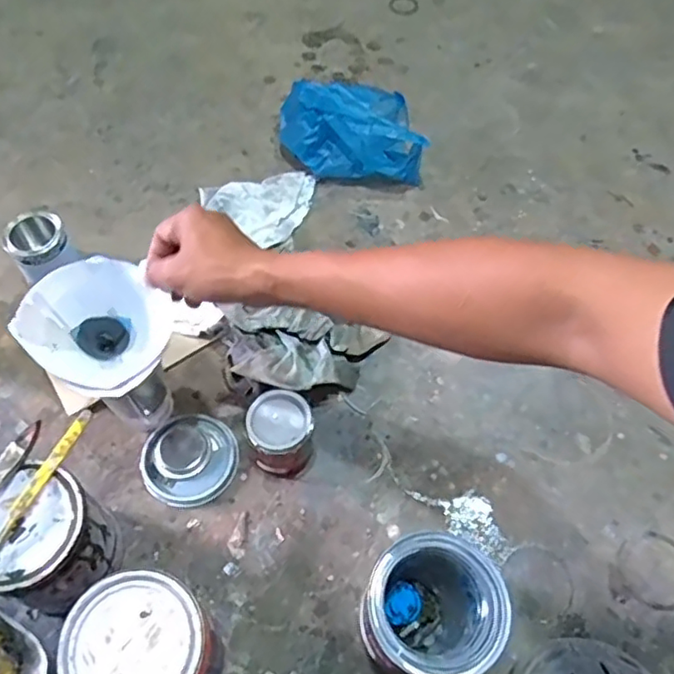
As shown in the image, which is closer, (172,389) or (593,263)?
(593,263)

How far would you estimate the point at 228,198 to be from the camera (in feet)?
2.733

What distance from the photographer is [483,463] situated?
26.53 inches

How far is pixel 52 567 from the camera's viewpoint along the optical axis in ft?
1.598

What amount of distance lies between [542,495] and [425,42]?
2.542 feet

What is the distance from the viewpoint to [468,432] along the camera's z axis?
0.690 meters

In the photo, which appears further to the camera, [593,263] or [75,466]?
[75,466]

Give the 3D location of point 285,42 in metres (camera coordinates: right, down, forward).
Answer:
(-0.086, -0.491, 1.030)

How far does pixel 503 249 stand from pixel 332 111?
50.7cm

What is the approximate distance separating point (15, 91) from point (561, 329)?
36.55 inches

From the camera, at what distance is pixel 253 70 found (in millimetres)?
1001

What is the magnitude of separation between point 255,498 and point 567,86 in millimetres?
817

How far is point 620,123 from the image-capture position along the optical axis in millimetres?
988

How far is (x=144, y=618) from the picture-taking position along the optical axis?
18.52 inches

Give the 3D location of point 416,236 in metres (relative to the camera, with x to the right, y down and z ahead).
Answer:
(0.107, -0.135, 0.839)

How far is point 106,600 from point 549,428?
1.593ft

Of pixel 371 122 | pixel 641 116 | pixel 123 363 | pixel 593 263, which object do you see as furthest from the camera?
pixel 641 116

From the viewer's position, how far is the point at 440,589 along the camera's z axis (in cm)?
58.3

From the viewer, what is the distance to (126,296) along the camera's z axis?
1.859ft

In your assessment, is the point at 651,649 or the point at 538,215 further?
the point at 538,215

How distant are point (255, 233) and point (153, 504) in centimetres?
36.0

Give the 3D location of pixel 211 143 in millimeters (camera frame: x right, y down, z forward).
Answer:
(-185, -285, 906)

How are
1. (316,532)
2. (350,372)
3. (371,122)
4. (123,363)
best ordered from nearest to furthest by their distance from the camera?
(123,363) < (316,532) < (350,372) < (371,122)
